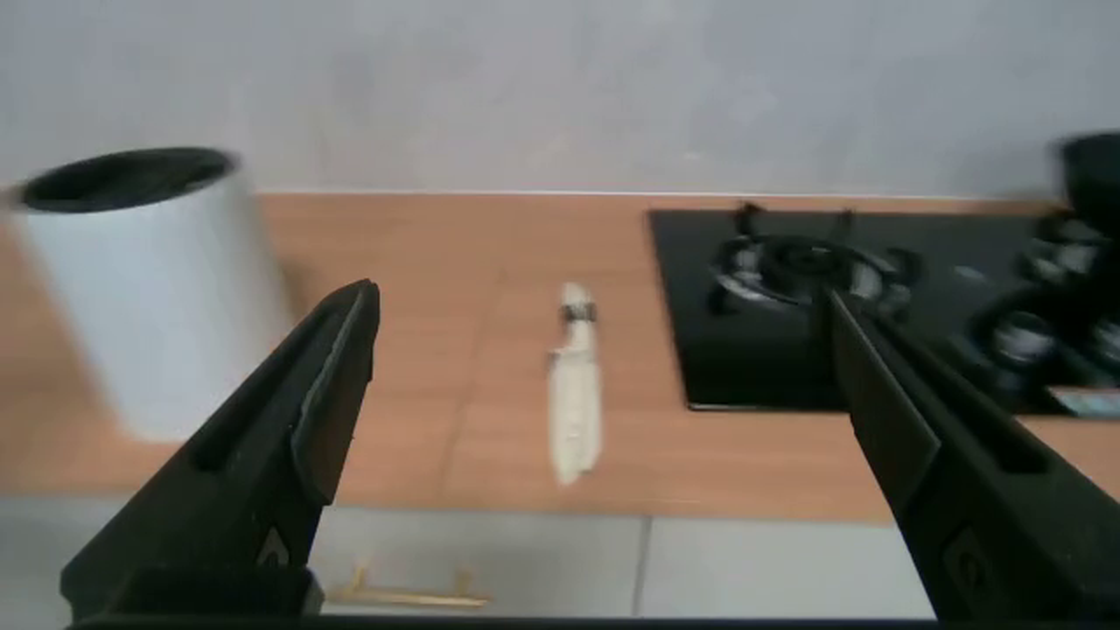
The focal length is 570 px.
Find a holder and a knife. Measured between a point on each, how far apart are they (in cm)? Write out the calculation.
Holder: pixel (156, 282), depth ~ 39.3 cm
Knife: pixel (574, 406), depth ~ 49.6 cm
Difference in the image plane ~ 30.9 cm
Depth difference = 49.6 - 39.3 = 10.3 cm
Distance = sqrt(difference in the image plane**2 + depth difference**2) = sqrt(30.9**2 + 10.3**2) = 32.6 cm
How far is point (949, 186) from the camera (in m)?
0.92
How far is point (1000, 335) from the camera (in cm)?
59.3
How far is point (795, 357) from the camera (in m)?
0.57
